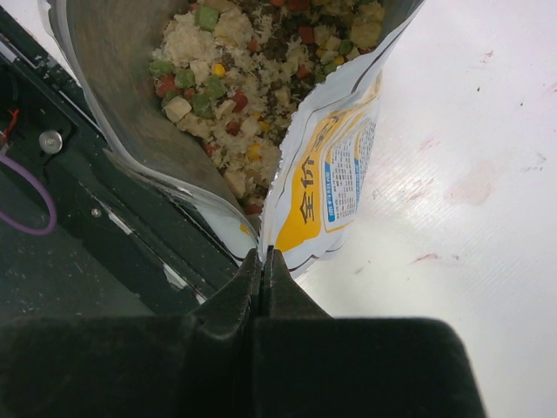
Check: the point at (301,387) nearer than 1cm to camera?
No
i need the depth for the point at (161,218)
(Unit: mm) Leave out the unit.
430
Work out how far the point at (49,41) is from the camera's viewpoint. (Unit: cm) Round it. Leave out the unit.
41
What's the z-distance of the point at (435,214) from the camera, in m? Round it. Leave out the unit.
0.40
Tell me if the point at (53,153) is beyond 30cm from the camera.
Yes
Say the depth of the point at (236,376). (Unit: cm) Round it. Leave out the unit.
6
